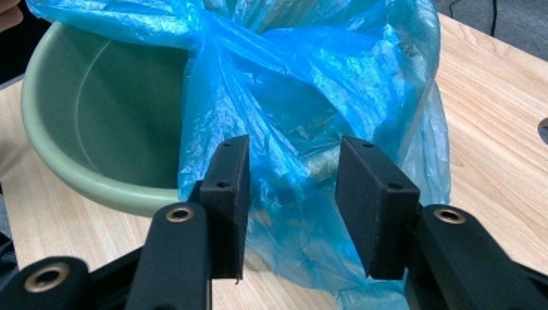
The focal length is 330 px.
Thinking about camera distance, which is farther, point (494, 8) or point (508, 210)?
point (494, 8)

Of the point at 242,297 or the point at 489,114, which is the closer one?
the point at 242,297

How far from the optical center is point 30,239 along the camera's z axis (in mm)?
331

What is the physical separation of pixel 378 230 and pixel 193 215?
4.1cm

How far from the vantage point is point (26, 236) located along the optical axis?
33.4cm

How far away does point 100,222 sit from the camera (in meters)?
0.33

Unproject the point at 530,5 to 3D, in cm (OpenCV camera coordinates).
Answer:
(106.4, -62.4, 136.6)

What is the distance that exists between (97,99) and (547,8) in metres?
1.76

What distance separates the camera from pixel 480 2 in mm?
1413

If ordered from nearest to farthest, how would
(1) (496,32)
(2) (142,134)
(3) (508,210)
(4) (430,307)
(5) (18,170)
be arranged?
(4) (430,307) < (2) (142,134) < (3) (508,210) < (5) (18,170) < (1) (496,32)

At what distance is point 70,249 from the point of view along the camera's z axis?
1.052 feet

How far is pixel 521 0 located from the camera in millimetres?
1387

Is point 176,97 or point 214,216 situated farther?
point 176,97

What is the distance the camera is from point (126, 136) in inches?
9.72

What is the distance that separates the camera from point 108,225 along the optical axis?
331 millimetres

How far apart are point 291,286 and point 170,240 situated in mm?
243

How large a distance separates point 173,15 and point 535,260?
329mm

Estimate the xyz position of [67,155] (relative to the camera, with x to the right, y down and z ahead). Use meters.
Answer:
(-0.088, 0.000, 0.135)

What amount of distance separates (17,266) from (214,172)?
40.7 cm

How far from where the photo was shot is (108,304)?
0.06 m

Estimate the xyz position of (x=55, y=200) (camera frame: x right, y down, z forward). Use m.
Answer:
(-0.245, 0.051, 0.355)

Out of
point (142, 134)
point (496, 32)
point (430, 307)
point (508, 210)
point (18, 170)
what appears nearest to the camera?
point (430, 307)

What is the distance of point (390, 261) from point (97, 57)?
9.11 inches
